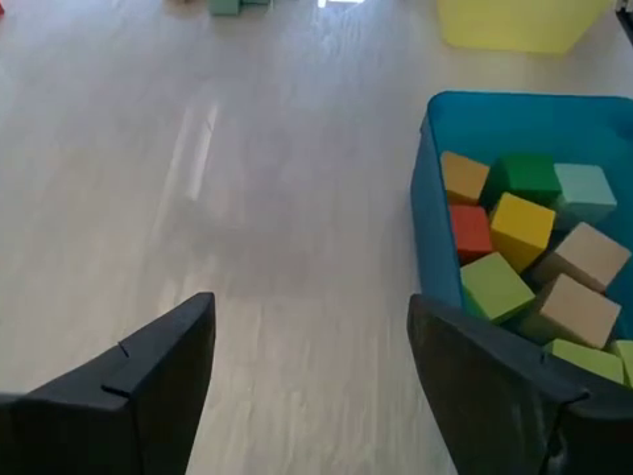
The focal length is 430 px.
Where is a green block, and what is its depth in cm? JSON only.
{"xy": [499, 294], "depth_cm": 21.5}
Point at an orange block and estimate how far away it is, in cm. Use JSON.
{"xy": [470, 219], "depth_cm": 24.0}
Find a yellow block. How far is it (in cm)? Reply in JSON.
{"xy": [522, 219], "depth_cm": 23.7}
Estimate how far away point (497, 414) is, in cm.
6.9
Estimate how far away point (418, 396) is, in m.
0.224
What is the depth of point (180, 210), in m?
0.294
